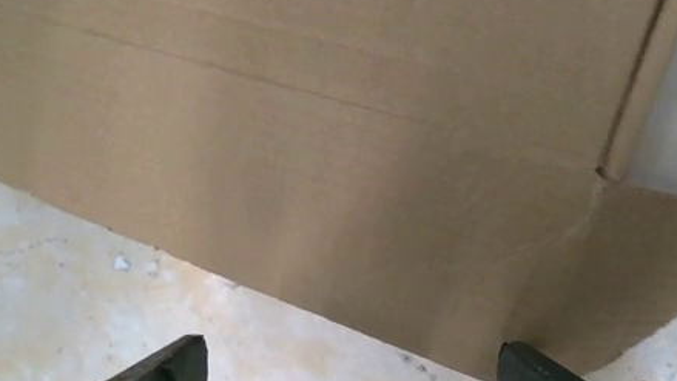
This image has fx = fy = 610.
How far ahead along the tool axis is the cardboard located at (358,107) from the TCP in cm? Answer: 5
